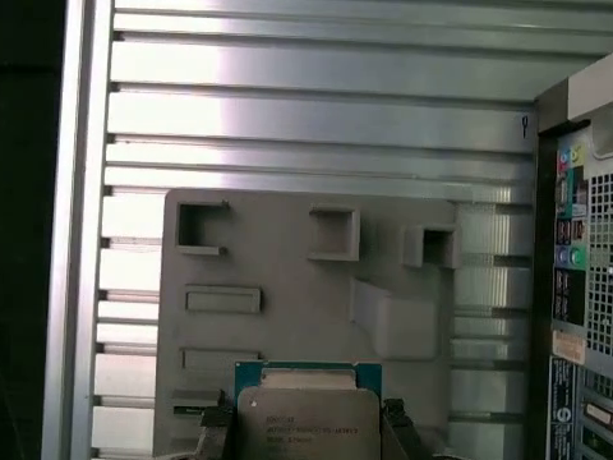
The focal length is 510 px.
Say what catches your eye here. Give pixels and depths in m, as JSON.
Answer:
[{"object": "cpu", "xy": [302, 440], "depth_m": 0.150}]

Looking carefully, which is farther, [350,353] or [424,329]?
[350,353]

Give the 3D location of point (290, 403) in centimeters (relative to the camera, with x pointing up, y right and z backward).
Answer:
(-5.1, -0.5, -15.1)

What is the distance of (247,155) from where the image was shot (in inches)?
15.17

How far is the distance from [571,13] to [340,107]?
0.195m

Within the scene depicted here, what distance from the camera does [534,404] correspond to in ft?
1.248

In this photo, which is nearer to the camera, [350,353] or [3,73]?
[350,353]

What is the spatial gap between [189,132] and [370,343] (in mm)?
210

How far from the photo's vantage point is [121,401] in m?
0.376

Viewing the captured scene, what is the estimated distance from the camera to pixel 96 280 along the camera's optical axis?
37.6 cm

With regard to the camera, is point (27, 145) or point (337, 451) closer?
point (337, 451)

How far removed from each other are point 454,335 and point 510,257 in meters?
0.074

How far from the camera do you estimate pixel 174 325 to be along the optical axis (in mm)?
372

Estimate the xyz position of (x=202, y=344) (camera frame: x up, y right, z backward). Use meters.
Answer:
(-0.085, -0.077, -0.372)

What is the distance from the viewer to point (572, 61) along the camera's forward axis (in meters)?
0.401

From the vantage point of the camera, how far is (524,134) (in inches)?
15.65

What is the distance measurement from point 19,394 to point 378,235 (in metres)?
1.149

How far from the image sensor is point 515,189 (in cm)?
39.7
